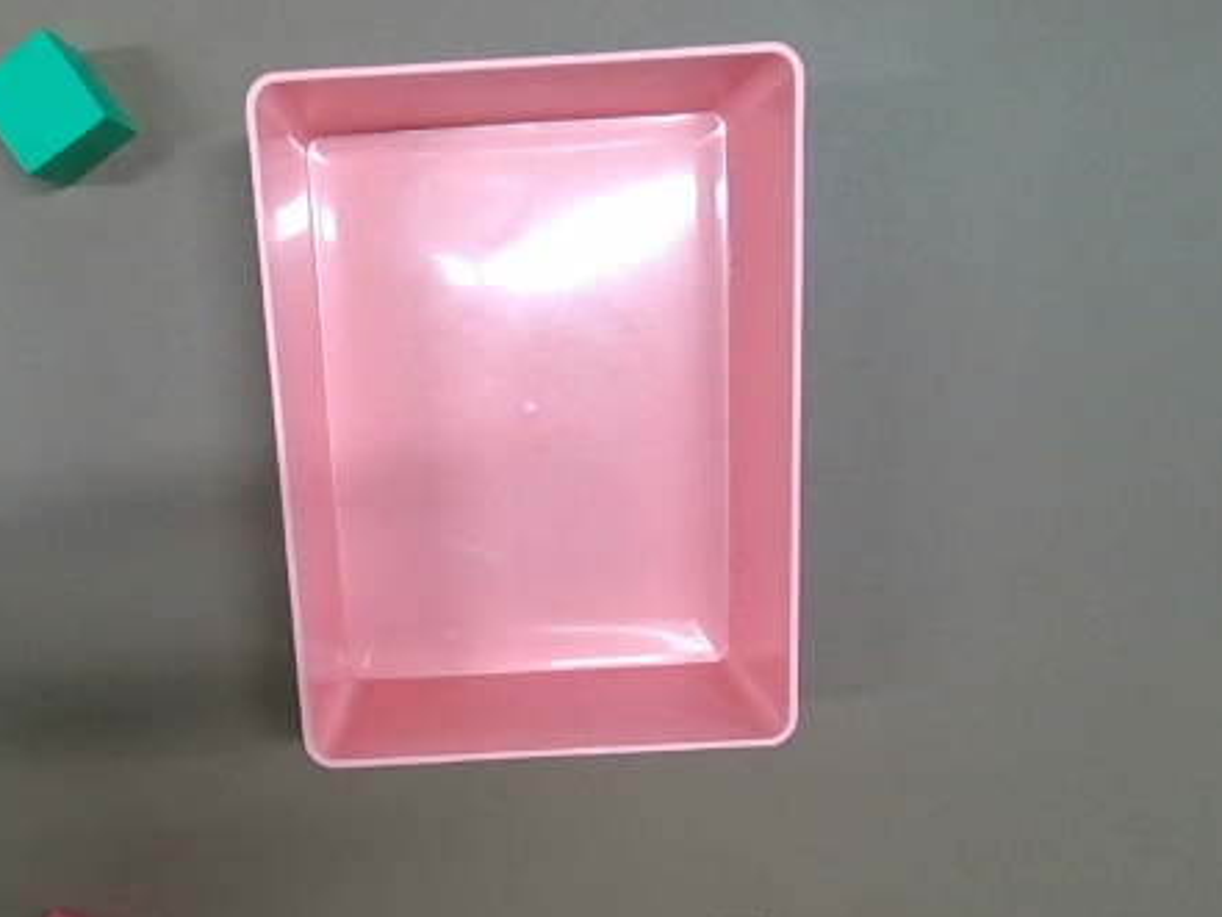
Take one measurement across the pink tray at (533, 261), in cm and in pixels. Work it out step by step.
Physical size ~ 32.6 cm
Edges: (523, 61), (563, 753)
Apparent size = sqrt((563 - 523)**2 + (753 - 61)**2) = 693 px
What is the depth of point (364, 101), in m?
0.504
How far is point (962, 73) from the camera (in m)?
0.545
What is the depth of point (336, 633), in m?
0.596
